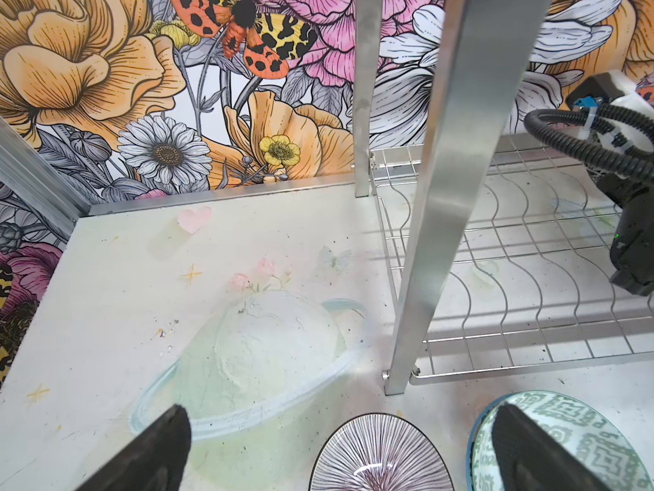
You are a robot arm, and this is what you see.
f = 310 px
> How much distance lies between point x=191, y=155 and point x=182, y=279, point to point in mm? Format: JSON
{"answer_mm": 183}
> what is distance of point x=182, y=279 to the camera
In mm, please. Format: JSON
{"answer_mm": 435}
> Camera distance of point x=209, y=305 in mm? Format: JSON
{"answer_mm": 410}
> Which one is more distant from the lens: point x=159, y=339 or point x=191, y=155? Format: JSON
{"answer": "point x=191, y=155"}
